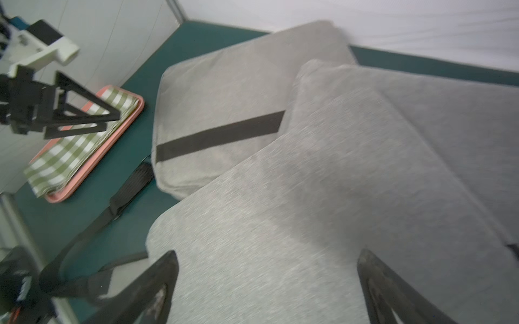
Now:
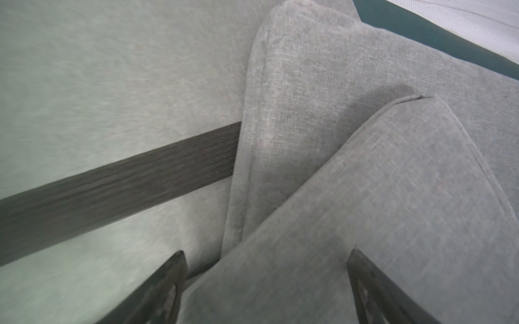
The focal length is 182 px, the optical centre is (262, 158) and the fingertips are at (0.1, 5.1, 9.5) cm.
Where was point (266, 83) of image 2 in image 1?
[296, 93]
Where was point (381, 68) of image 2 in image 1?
[351, 82]
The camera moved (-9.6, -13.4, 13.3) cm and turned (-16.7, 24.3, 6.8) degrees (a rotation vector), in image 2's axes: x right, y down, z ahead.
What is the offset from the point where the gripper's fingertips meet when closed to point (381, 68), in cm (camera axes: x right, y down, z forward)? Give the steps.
Match in image 1: (351, 82)
Lens distortion: small
Corrected for the turn = (351, 82) rotated by (16.7, -24.3, -6.8) degrees = (262, 15)
Shift in x = 262 - 381 = -119 px
Pixels from centre = 262 - 262 = 0 px
Depth = (focal length * move right - pixels from centre * move ahead) / shift = (182 * (-9.6) - 0 * 13.3) / (-119) = (-1747.2 - 0) / (-119) = -1747.2 / (-119) = 14.7 cm
Right of the camera ~ 9.6 cm
Down from the camera ~ -6.8 cm
From the fingertips = (right, down, depth) - fingertips = (9.6, -6.8, 14.7) - (0.1, 5.1, 9.5) = (9.5, -11.9, 5.2) cm
Between the fingers? no
